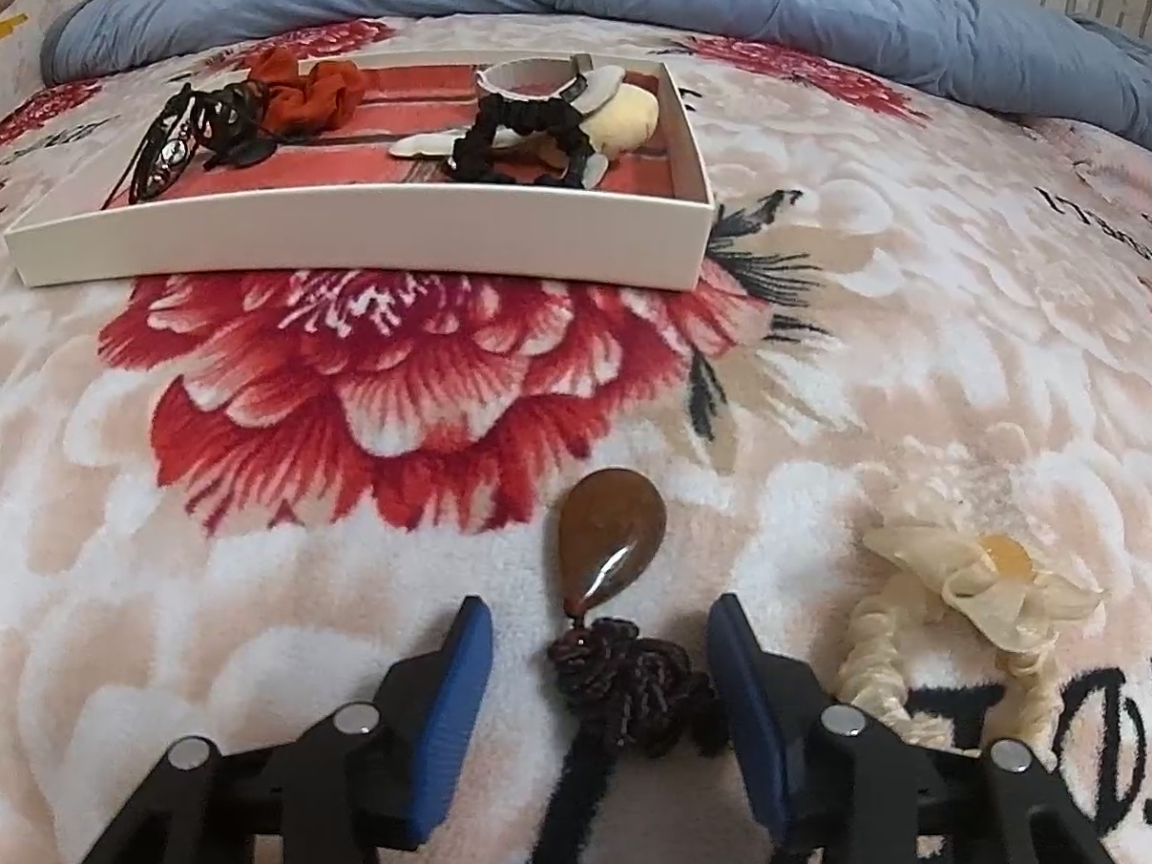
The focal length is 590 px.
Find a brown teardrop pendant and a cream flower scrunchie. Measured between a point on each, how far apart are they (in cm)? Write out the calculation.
Brown teardrop pendant: at (611, 540), depth ~ 13.5 cm
Cream flower scrunchie: at (967, 592), depth ~ 10.4 cm
Offset in the image plane ~ 7.5 cm
Depth offset = 13.5 - 10.4 = 3.1 cm
Total distance = sqrt(offset in the image plane**2 + depth offset**2) = sqrt(7.5**2 + 3.1**2) = 8.1 cm
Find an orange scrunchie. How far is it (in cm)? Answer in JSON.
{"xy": [308, 85], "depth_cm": 28.2}
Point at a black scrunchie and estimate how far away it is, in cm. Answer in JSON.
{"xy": [520, 124], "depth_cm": 22.0}
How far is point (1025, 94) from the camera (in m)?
0.524
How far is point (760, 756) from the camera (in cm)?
7.3
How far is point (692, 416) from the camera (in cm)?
16.7
